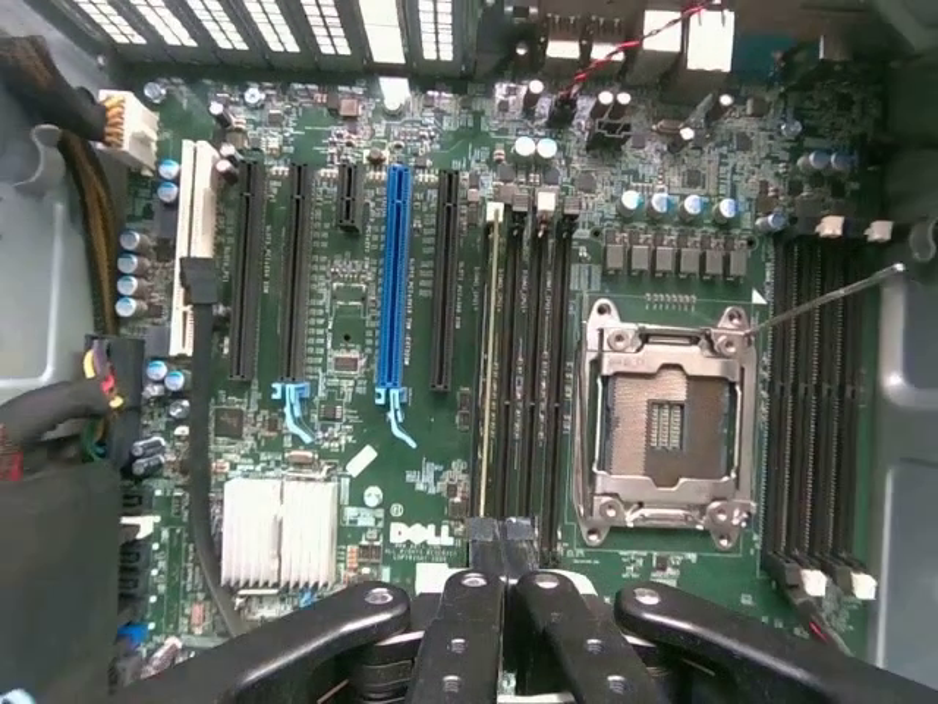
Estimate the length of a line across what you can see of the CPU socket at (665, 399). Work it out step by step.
Actual size ≈ 8.3 cm
Edge pixels: (662, 526), (668, 327)
Size in pixels = √((668 - 662)² + (526 - 327)²) = 199 px
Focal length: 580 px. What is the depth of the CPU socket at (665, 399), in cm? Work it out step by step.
Depth = focal length × actual size / size in pixels = 580 × 8.3 / 199 = 24.2 cm
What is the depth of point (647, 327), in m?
0.241
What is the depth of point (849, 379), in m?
0.244
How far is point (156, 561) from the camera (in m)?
0.242
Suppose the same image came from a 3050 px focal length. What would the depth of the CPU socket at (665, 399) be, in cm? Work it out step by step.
Depth = focal length × actual size / size in pixels = 3050 × 8.3 / 199 = 127.2 cm
